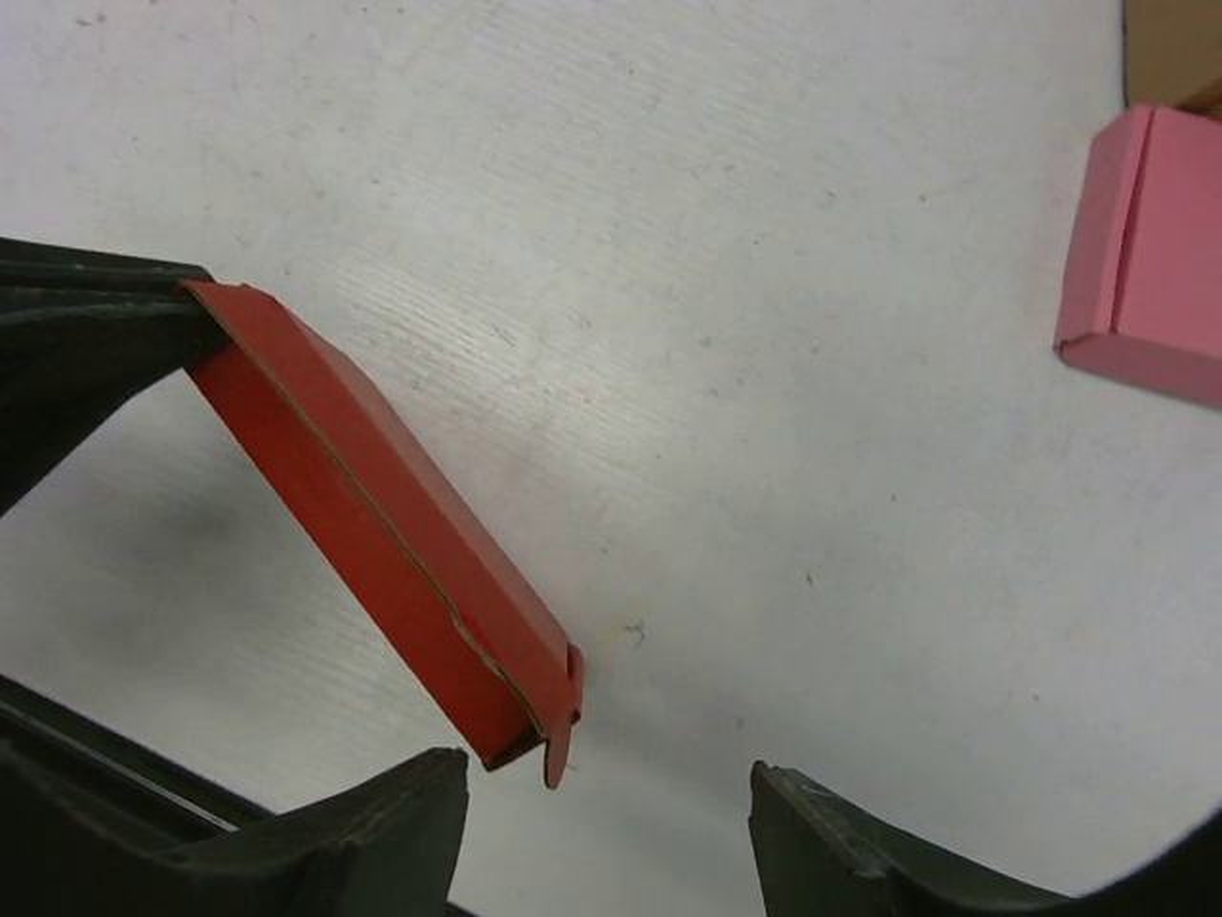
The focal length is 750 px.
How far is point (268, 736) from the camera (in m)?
0.24
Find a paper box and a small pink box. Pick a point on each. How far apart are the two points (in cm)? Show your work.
Paper box: pixel (1173, 37), depth ~ 23.1 cm
Small pink box: pixel (1138, 323), depth ~ 22.5 cm
Difference in the image plane ~ 9.1 cm
Depth difference = 23.1 - 22.5 = 0.6 cm
Distance = sqrt(difference in the image plane**2 + depth difference**2) = sqrt(9.1**2 + 0.6**2) = 9.1 cm
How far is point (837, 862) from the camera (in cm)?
8.3
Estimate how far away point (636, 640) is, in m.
0.25
